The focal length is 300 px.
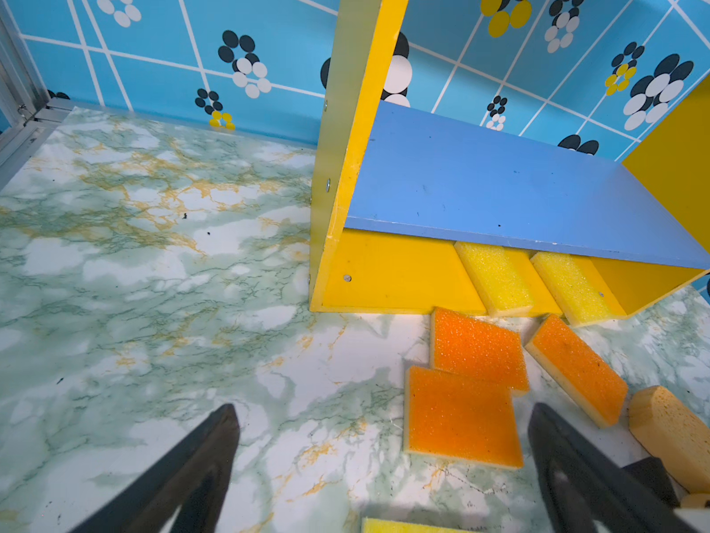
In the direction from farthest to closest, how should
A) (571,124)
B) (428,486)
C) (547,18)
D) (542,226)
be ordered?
(571,124), (547,18), (542,226), (428,486)

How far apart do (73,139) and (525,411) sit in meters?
0.64

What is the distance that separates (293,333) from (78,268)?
0.22 meters

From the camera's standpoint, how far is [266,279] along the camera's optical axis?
353 millimetres

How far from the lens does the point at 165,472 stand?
7.3cm

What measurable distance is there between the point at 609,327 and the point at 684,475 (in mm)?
187

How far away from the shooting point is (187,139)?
1.495 feet

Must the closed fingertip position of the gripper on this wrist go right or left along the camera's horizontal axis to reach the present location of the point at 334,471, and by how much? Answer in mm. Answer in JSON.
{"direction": "left", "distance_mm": 24}

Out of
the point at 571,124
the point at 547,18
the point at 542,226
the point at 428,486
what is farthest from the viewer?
the point at 571,124

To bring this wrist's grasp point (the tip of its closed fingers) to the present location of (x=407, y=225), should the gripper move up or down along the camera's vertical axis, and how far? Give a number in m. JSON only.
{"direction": "up", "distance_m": 0.079}

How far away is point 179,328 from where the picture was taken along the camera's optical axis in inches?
11.91

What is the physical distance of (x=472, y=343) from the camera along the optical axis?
0.35 m

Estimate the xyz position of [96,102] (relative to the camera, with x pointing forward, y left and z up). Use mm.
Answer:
(478, 395, 237)

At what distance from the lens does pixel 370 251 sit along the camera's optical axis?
40.1cm

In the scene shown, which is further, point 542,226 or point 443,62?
point 443,62

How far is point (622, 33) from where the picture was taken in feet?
1.53

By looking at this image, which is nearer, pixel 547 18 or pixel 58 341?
pixel 58 341

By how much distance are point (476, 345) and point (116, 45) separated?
0.61 m

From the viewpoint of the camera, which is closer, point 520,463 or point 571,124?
point 520,463

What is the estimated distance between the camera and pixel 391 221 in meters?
0.24

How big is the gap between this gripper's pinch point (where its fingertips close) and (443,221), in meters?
0.20

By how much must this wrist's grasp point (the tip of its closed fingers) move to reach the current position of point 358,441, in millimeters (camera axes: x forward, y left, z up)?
(183, 3, -104)

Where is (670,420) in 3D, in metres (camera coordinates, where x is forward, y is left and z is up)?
(0.331, -0.372, -0.171)

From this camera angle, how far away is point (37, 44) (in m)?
0.42

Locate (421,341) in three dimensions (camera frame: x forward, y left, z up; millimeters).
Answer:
(354, -81, -83)

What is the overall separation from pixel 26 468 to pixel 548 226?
0.47 m

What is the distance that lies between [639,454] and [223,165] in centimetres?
63.6
